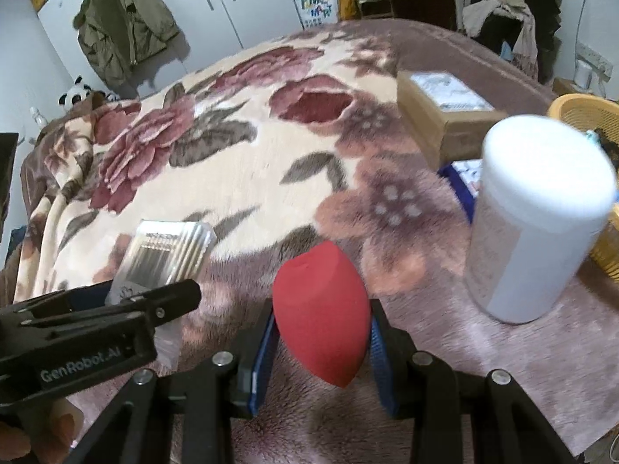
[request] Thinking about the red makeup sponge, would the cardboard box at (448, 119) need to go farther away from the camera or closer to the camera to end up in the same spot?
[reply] closer
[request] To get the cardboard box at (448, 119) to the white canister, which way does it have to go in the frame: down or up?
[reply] down
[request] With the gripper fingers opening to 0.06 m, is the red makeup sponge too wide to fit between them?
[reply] No
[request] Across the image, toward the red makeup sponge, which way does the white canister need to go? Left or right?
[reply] left
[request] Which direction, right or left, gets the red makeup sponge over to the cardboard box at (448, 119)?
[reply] right
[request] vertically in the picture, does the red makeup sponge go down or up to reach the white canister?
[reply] up
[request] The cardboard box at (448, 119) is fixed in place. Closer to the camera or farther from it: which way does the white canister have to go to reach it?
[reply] farther
